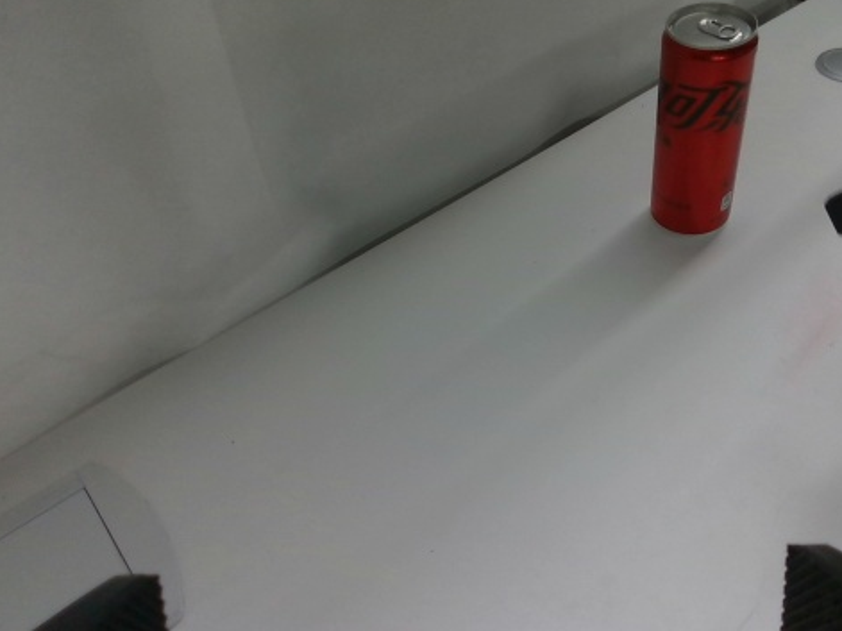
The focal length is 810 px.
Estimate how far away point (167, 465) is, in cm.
46.2
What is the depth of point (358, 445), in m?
0.46
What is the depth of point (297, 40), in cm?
44.0
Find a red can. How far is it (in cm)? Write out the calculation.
Position in the image: (707, 118)
Opposite edges: (656, 115), (743, 121)
Apparent size = √((743 − 656)² + (121 − 115)²) = 87 px
Physical size ≈ 5.1 cm
Depth = focal length × physical size ÷ apparent size = 810 × 5.1 ÷ 87 = 47.5 cm
